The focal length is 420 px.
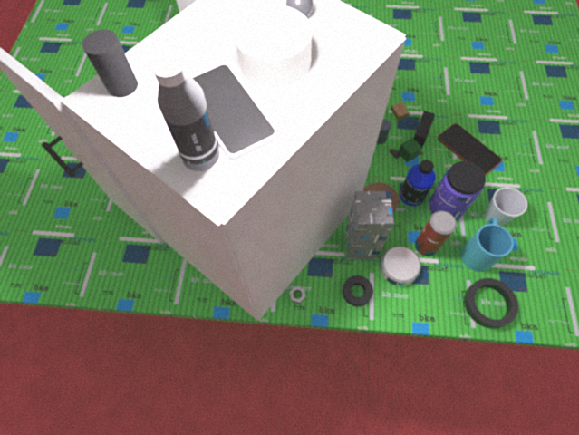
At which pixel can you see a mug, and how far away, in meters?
[491, 243], 0.937 meters

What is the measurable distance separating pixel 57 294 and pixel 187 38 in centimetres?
66.0

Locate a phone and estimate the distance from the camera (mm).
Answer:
(234, 112), 523 mm

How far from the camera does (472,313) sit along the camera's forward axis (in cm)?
87.7

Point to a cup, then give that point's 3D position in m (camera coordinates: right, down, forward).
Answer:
(507, 204), at (0.512, -0.031, 0.976)

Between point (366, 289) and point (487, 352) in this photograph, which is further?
point (487, 352)

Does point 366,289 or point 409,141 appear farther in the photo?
point 409,141

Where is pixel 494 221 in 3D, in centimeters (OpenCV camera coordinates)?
(44.2, 0.9, 89.9)

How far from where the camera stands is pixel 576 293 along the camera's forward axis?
0.912 m

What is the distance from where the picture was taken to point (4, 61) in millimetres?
581

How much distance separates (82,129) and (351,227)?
1.737 feet

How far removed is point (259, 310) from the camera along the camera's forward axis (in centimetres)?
84.8

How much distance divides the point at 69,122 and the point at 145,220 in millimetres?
317

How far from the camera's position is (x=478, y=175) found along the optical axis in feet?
2.887

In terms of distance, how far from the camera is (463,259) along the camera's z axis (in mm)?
943

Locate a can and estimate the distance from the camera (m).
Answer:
[400, 265], 0.910 m

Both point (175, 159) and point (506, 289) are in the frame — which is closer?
point (175, 159)

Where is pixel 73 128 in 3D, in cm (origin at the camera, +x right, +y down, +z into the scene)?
(-30.5, -12.6, 59.0)

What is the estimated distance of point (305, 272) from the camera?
3.098ft

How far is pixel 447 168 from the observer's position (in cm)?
105.9

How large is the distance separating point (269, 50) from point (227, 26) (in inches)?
3.08
